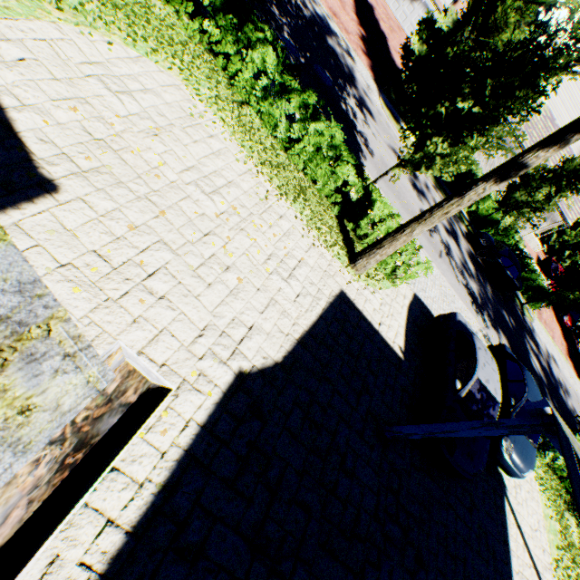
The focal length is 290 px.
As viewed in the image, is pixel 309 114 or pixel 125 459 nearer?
pixel 125 459

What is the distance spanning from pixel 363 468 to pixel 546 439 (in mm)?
12494

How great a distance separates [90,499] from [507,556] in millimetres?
11172

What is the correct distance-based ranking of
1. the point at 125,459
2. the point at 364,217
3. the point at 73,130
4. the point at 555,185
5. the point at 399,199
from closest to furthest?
1. the point at 125,459
2. the point at 73,130
3. the point at 364,217
4. the point at 399,199
5. the point at 555,185

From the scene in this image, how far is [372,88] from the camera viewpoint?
63.1 feet

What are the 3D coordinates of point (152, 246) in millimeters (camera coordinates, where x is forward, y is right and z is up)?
(4934, -2336, 732)

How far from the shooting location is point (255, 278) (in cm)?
615

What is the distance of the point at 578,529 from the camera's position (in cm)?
1252

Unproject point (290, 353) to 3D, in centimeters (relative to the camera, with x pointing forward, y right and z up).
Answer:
(598, 1, -132)

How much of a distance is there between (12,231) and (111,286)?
1.31 metres

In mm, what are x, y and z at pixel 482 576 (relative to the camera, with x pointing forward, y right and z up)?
(7219, 4794, -7140)

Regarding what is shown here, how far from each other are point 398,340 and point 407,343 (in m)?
0.52

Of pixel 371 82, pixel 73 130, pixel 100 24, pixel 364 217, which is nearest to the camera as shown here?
pixel 73 130

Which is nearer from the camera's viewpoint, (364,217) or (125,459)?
(125,459)

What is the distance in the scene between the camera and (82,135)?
16.0ft

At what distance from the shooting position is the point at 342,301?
7859mm

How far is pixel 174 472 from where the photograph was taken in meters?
3.89

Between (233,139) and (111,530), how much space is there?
25.9ft

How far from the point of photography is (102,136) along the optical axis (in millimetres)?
5129

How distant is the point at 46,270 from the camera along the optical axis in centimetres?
384

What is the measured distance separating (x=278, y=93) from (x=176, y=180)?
4.42 m

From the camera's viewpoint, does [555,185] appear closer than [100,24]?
No

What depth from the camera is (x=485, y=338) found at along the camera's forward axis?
47.1 ft
